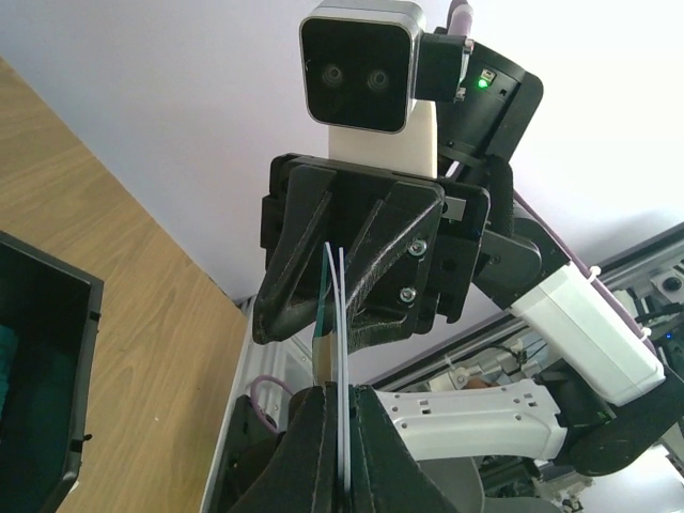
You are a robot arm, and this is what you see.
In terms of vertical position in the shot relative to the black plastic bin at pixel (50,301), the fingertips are further down.
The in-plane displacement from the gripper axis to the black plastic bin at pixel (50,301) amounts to 208 millimeters to the left and 82 millimeters down.
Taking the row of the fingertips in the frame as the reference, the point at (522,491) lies below it.
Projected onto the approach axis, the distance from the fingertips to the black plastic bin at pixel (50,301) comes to 184 millimeters.
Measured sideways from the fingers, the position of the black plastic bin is 208 millimeters to the left.
